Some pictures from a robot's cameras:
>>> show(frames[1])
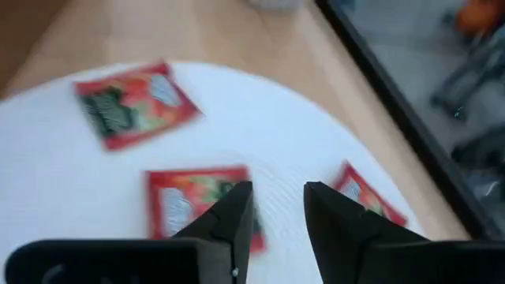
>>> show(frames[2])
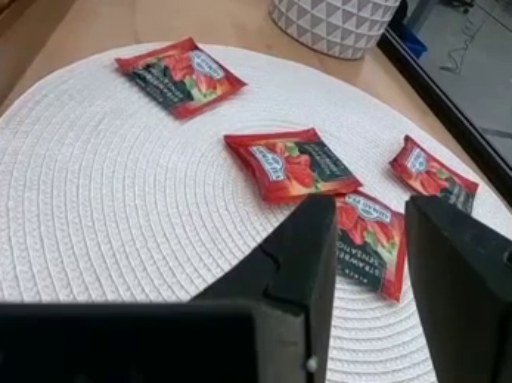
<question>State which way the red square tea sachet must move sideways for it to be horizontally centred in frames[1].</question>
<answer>right</answer>
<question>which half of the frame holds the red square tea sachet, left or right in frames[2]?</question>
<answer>right</answer>
